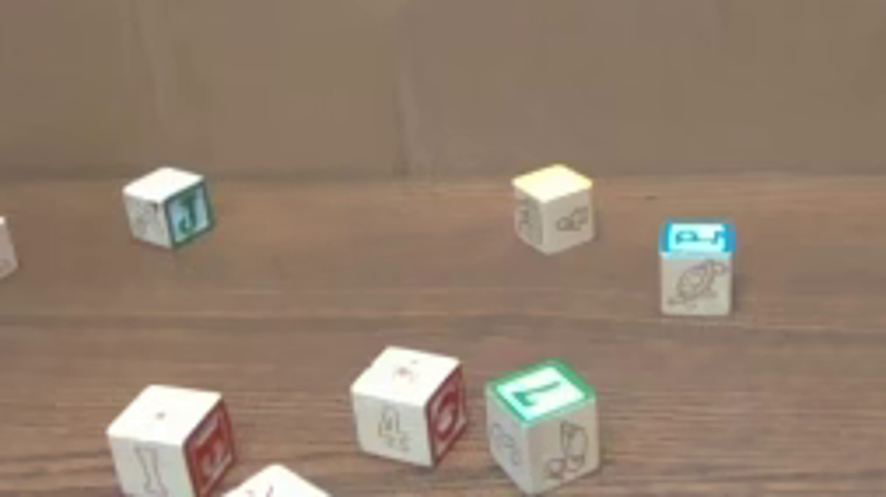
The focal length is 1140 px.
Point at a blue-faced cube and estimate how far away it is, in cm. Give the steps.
Location: (695, 243)
Edge pixels: (696, 222), (696, 313)
Apparent span = 313 - 222 = 91 px
Actual span ≈ 3.9 cm
Depth = focal length · actual span / apparent span = 1140 · 3.9 / 91 = 48.9 cm
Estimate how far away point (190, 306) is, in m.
0.534
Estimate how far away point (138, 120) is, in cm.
66.9
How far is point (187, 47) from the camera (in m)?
0.641
